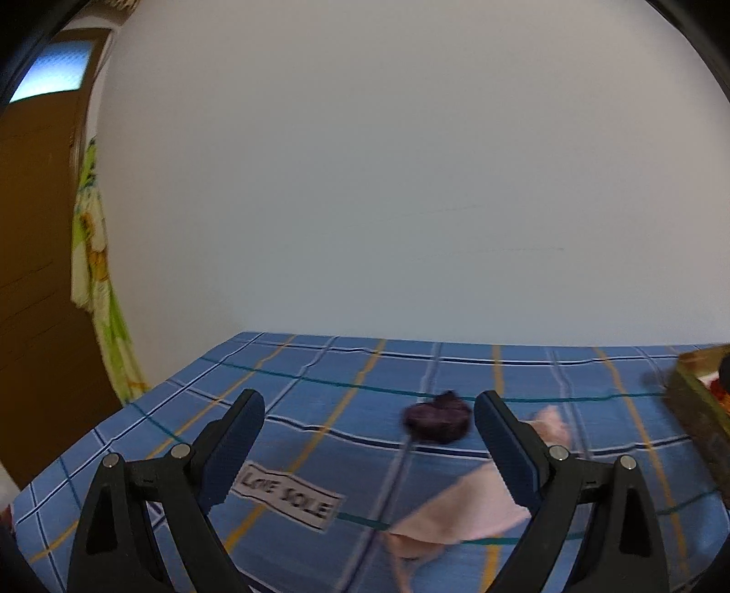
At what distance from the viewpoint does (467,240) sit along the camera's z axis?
306 millimetres

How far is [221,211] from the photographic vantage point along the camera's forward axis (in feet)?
1.375

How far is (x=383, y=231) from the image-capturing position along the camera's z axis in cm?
33.8

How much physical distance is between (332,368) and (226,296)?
27.6cm

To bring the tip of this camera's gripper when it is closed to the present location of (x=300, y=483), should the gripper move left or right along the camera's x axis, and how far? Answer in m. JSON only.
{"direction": "left", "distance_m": 0.052}

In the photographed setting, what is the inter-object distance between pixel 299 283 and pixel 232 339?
0.639 ft

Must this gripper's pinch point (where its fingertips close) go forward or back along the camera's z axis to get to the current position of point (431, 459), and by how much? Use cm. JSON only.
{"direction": "forward", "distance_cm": 7.0}

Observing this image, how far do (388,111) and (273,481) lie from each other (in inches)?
15.91

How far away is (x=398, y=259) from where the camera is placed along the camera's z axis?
344mm

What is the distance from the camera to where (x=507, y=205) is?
0.899 ft

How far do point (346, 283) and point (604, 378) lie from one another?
1.177 ft

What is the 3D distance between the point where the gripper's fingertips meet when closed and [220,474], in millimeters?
80

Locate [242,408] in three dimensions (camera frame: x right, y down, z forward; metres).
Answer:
(-0.043, 0.032, 0.087)

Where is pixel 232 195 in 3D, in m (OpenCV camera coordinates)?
(-0.224, -0.197, 0.399)

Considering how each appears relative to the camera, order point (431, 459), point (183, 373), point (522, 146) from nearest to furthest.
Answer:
1. point (431, 459)
2. point (522, 146)
3. point (183, 373)

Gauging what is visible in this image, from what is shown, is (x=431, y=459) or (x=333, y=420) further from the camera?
(x=333, y=420)

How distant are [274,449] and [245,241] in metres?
0.333

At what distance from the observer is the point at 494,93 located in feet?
0.737

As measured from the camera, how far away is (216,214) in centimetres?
42.5

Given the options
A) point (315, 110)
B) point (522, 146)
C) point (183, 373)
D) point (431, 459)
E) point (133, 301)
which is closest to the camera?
point (431, 459)

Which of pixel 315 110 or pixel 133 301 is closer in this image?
pixel 315 110

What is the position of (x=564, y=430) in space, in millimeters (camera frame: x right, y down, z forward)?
(173, 102, 187)

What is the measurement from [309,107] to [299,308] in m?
0.303

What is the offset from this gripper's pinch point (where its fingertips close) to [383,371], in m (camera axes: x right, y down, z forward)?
(0.019, 0.034, 0.202)

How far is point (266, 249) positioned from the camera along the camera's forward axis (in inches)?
16.14

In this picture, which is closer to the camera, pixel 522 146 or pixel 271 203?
pixel 522 146

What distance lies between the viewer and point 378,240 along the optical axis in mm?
344
